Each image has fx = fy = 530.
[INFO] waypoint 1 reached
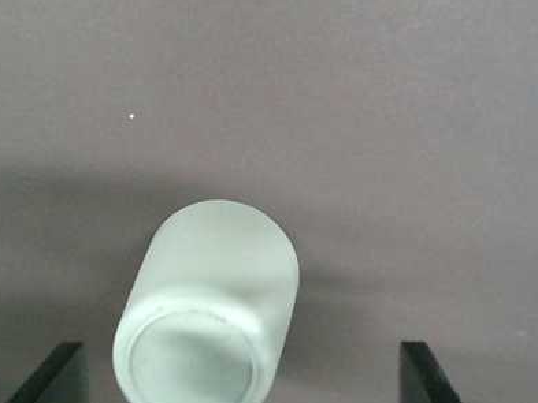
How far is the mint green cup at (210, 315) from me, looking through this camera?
164 mm.

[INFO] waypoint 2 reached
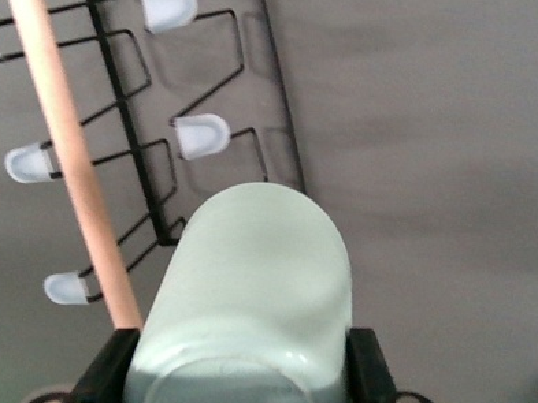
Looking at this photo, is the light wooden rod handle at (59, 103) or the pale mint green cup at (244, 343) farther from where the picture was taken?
The light wooden rod handle.

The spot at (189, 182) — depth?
436 mm.

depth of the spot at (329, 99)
388 mm.

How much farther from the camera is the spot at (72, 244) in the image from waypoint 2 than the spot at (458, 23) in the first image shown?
245 mm.

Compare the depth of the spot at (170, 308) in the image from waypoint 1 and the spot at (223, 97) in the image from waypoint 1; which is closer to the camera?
The spot at (170, 308) in the image from waypoint 1.

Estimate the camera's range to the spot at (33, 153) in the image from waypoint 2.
267 mm.

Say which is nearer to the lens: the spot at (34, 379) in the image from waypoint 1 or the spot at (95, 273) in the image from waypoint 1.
The spot at (34, 379) in the image from waypoint 1.

